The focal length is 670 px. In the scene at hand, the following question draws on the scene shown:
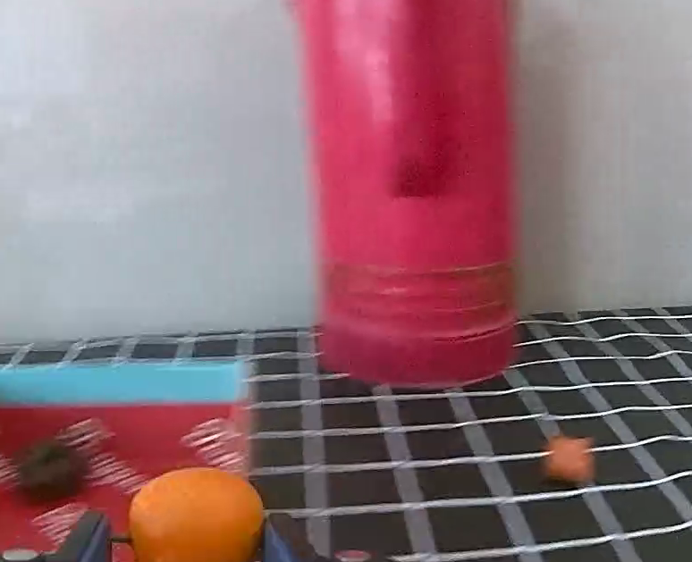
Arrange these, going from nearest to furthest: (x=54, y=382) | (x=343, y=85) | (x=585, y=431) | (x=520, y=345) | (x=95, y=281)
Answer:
(x=54, y=382)
(x=585, y=431)
(x=343, y=85)
(x=520, y=345)
(x=95, y=281)

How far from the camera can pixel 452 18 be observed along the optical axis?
14.70 inches

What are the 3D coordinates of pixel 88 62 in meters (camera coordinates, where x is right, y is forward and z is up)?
(-0.201, 0.498, 0.185)

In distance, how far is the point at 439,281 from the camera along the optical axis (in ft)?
1.363

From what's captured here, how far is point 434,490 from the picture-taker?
31.2 centimetres

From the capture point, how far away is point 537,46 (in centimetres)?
53.0

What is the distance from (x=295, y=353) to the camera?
0.482 meters

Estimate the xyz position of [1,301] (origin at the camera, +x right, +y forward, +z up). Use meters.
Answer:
(-0.302, 0.535, -0.013)

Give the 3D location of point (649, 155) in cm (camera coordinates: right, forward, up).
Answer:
(28.1, 56.1, 11.9)

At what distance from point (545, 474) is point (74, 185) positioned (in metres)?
0.422

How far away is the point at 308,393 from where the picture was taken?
419mm

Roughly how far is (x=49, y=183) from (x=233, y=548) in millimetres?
474

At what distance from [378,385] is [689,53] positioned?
0.436m

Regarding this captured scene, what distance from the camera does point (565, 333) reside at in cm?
50.5

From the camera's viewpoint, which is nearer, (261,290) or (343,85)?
(343,85)

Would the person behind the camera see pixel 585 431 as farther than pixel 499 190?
No

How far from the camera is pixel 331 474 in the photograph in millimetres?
327

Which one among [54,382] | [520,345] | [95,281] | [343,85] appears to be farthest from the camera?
[95,281]

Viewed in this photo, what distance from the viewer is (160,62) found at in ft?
1.657

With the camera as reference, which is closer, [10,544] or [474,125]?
[10,544]

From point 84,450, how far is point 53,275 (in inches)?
10.14

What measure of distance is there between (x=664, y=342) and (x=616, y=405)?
12.9cm

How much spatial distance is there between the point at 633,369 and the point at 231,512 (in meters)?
0.390
